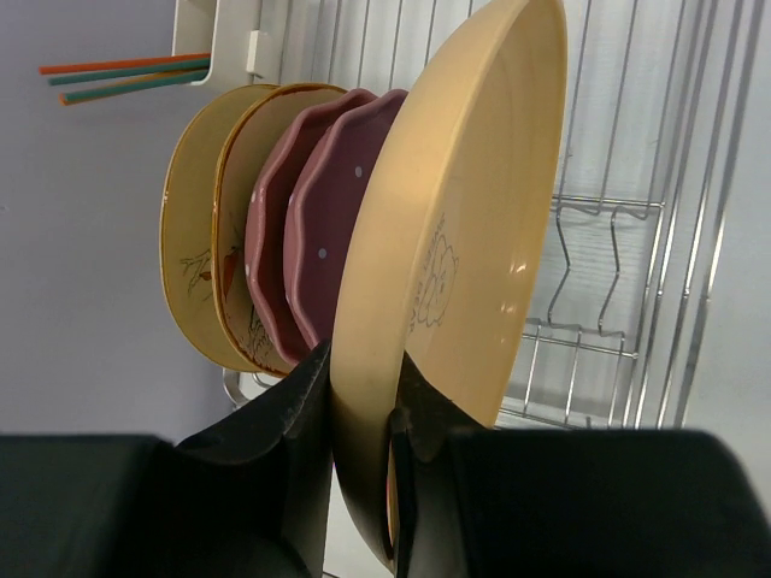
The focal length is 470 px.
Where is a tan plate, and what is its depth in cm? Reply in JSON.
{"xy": [451, 228], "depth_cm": 18.5}
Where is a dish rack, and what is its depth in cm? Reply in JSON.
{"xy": [657, 69], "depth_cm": 34.6}
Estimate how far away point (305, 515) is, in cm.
7.9
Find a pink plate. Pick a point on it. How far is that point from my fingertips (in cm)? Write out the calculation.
Where the fingertips would meet: pixel (362, 350), depth ≈ 14.9 cm
Pink plate: pixel (328, 195), depth ≈ 25.8 cm
Ahead = object depth - fingertip depth = 25.8 - 14.9 = 10.9 cm
Right of the fingertips ≈ -2.3 cm
Down from the fingertips ≈ -7.2 cm
Total distance = √(ahead² + right² + down²) = √(10.9² + (-2.3)² + (-7.2)²) = 13.3 cm
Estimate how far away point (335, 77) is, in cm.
43.9
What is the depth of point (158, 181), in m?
0.402
